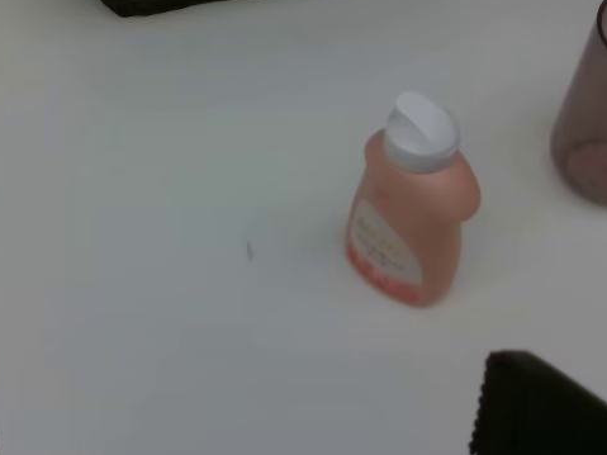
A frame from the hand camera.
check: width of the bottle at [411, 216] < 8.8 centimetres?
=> yes
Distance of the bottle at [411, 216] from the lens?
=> 31.7 centimetres
